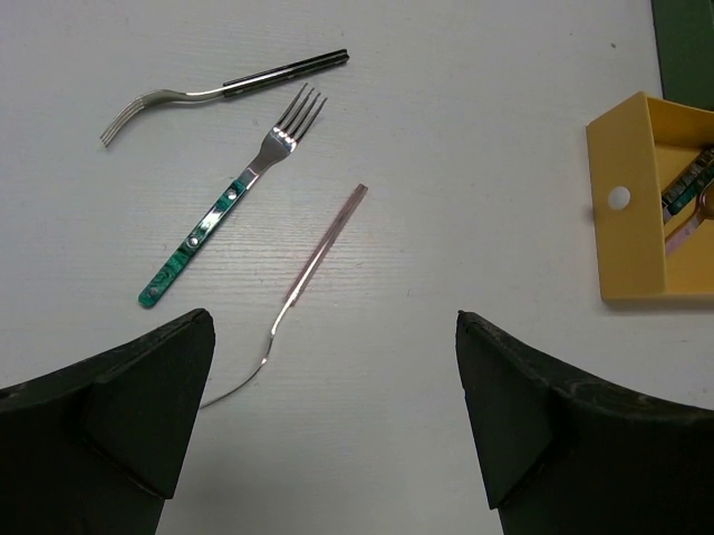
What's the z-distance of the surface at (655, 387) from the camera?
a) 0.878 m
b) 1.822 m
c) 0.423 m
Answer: c
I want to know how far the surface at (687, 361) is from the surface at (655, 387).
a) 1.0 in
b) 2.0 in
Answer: b
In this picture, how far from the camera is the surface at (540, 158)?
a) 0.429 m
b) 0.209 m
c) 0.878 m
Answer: a
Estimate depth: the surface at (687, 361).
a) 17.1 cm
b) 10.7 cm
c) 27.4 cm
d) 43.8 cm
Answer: d
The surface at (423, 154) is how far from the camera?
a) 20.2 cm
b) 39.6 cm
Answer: b
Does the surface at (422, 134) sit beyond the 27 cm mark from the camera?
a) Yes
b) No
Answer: a
